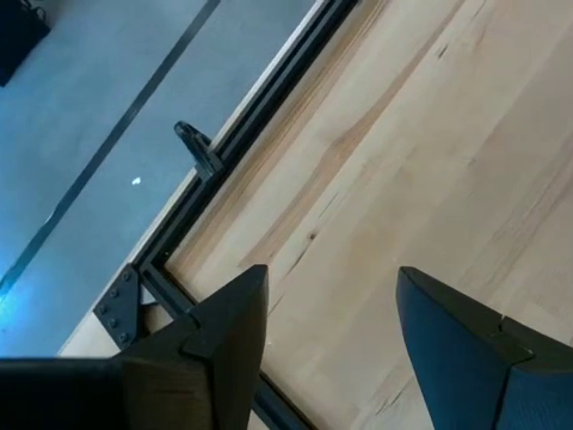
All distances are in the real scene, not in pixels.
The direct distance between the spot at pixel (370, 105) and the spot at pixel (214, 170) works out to 157 millimetres.
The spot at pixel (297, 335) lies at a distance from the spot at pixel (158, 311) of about 144 millimetres.
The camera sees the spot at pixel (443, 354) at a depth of 75 millimetres.
